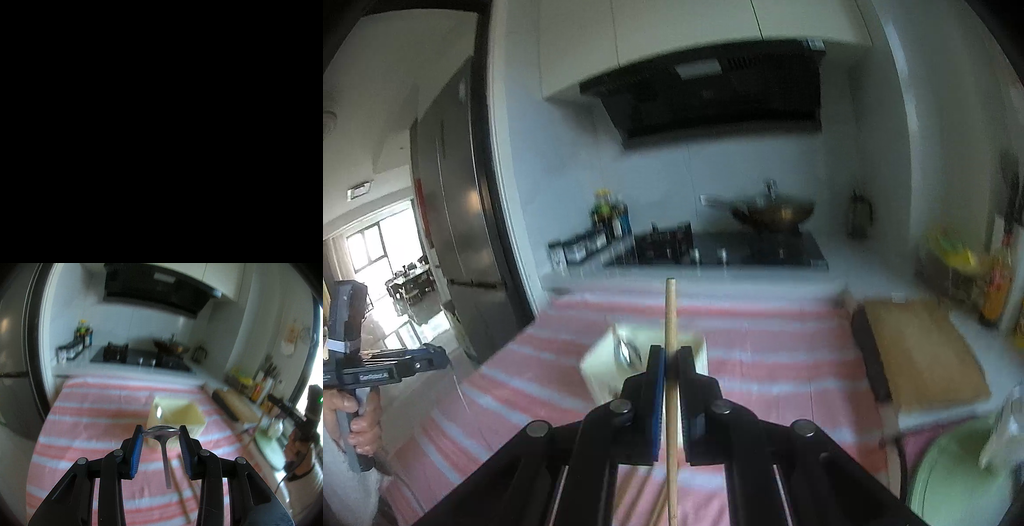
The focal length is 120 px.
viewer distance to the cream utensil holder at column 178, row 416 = 448 mm
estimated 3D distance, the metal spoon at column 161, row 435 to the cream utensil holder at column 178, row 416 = 333 mm
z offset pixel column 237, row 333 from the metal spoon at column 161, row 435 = 646 mm
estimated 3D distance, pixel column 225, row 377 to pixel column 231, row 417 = 502 mm
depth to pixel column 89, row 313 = 822 mm
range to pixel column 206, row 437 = 481 mm
